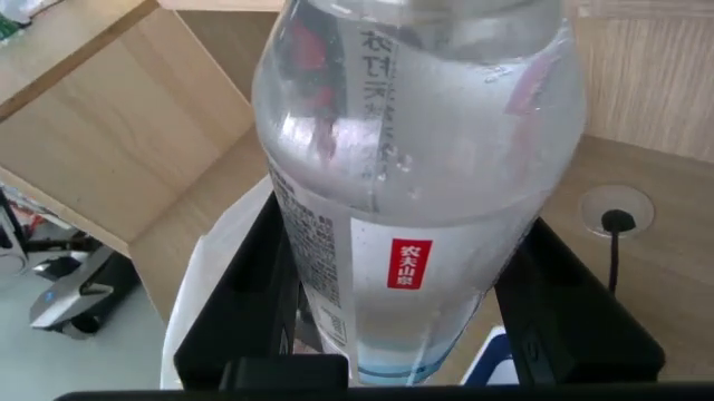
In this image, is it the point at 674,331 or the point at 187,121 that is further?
the point at 187,121

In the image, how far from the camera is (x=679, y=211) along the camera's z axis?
0.320 meters

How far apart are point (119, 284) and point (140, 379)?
50.0 cm

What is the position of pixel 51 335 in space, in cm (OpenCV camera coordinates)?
(-153.2, 69.7, 182.7)

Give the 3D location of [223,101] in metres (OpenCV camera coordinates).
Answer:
(-0.241, -0.177, 0.666)

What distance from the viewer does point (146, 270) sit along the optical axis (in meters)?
0.578

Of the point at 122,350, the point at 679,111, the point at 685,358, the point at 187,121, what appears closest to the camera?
the point at 685,358

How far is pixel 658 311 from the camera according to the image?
28.2 cm

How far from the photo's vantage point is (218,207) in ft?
1.977

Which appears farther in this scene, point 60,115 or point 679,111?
point 60,115

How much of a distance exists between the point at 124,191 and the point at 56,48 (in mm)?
235

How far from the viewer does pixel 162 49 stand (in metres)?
0.579

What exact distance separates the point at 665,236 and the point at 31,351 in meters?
2.535

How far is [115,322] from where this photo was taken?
5.595ft

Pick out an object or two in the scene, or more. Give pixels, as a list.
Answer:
- bottle (413, 189)

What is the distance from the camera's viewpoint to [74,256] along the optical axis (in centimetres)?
175.3

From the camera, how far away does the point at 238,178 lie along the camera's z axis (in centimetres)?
63.2

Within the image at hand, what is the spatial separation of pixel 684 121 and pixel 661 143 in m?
0.033
